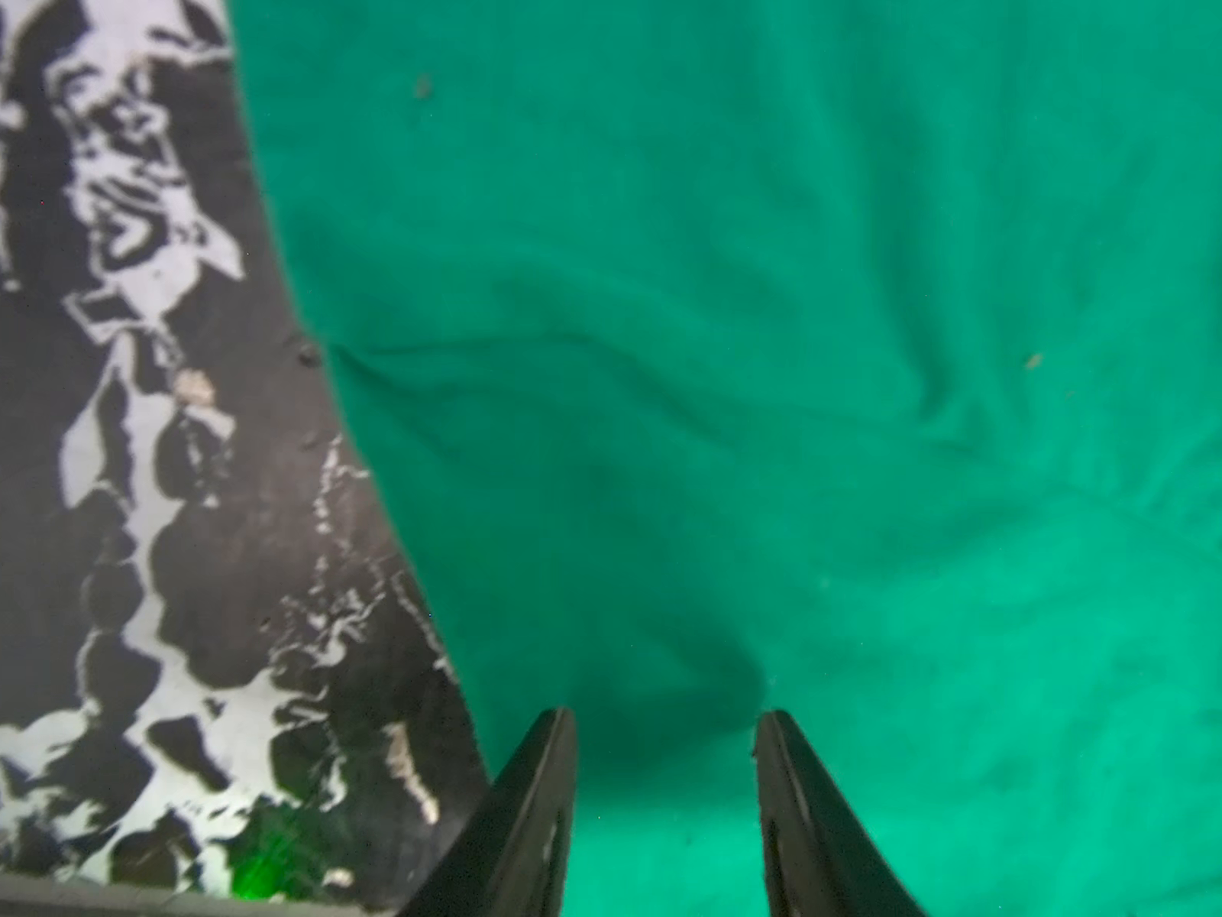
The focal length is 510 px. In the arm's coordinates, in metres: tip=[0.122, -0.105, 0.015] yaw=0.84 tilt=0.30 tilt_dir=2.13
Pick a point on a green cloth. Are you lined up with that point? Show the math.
Green cloth: at (871, 341)
Where the gripper would land: (668, 714)
Gap right in the image ≈ 0.036 m
Gap up in the image ≈ 0.067 m
Image right, in the arm's axes = (cos(yaw), sin(yaw)) = (cos(0.84), sin(0.84)) = (0.667, 0.745)
Image up, in the arm's axes = (-sin(yaw), cos(yaw)) = (-0.745, 0.667)
Move = gap right × image right + gap up × image up = 0.036 × (0.667, 0.745) + 0.067 × (-0.745, 0.667) = (-0.026, 0.072) m
Goal = tip + move = (0.122, -0.105) + (-0.026, 0.072) = (0.096, -0.033) m
Length of the move = √((-0.026)² + 0.072²) = 0.077 m
Lined up (within 0.02 m)? 0.077 ≥ 0.02, so no
